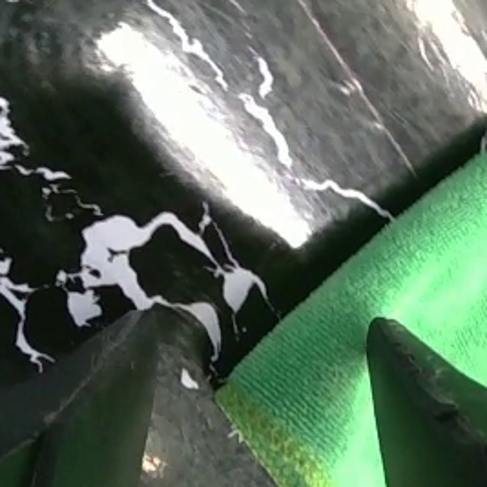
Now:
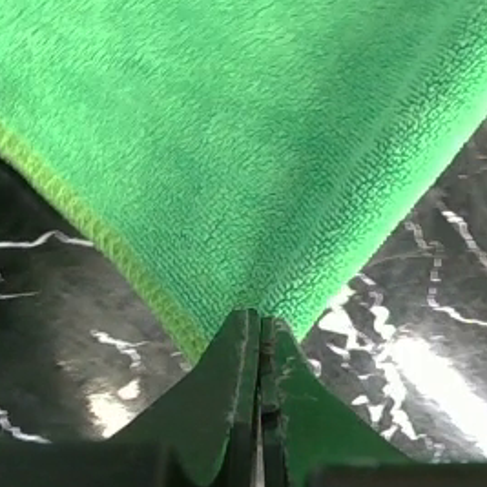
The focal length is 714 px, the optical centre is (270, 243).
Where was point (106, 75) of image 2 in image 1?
out of view
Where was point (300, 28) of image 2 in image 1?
out of view
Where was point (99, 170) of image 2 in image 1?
out of view
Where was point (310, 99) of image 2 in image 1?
out of view
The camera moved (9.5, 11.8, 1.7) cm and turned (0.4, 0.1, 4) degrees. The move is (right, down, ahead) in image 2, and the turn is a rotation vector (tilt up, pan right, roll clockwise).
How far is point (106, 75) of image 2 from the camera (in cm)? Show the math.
Same point in image 1: out of view, so can't triangulate
Estimated depth ~ 16.2 cm
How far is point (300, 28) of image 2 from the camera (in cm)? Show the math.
Same point in image 1: out of view, so can't triangulate
Estimated depth ~ 17.2 cm
